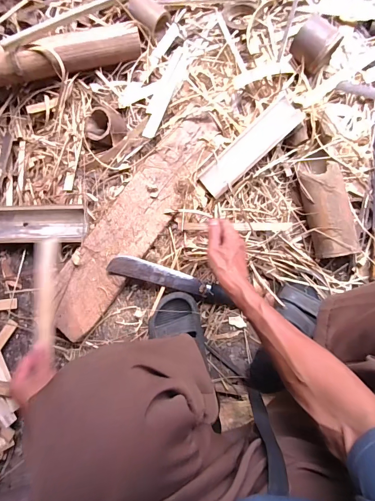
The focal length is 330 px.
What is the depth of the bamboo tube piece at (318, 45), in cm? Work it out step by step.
Edges: (337, 28), (305, 70)
Actual size ≈ 10.8 cm
Apparent size = √((337 − 305)² + (70 − 28)²) = 53 px
Distance from the camera = focal length × actual size / apparent size = 330 × 10.8 / 53 = 67.2 cm
